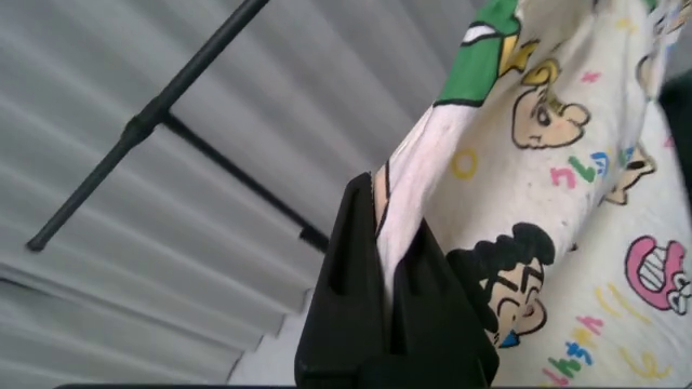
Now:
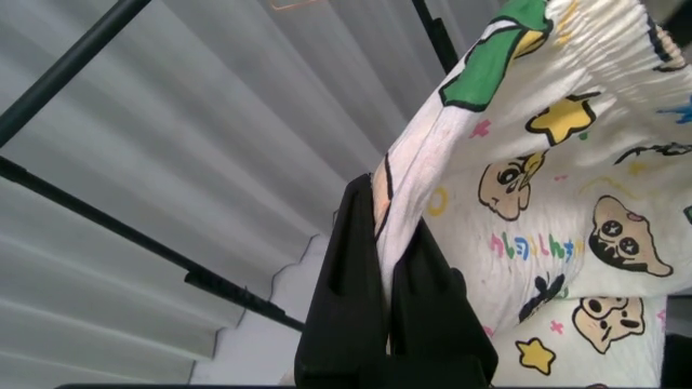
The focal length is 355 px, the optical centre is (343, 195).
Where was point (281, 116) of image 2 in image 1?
[387, 87]
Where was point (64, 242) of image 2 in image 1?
[190, 194]
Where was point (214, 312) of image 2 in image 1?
[305, 272]
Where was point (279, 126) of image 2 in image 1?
[383, 98]
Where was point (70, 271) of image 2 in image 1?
[193, 219]
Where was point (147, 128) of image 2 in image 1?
[263, 94]
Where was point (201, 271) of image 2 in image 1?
[312, 230]
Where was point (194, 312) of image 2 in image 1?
[288, 269]
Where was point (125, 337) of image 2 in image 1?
[231, 283]
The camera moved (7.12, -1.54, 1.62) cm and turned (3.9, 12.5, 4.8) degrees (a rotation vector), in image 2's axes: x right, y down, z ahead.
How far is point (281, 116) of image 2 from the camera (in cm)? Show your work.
In image 1: (387, 87)
Lens distortion: small
Corrected for the turn = (387, 87) rotated by (-3.9, -12.5, -4.8) degrees = (301, 113)
Parallax in x = 301 - 281 = 20 px
Pixels from centre = 301 - 343 = -42 px
Depth = (focal length × move right - pixels from centre × move ahead) / parallax = (355 × 7.12 - (-42) × 1.62) / 20 = (2527.6 - (-68.04)) / 20 = 2595.64 / 20 = 129.8 cm
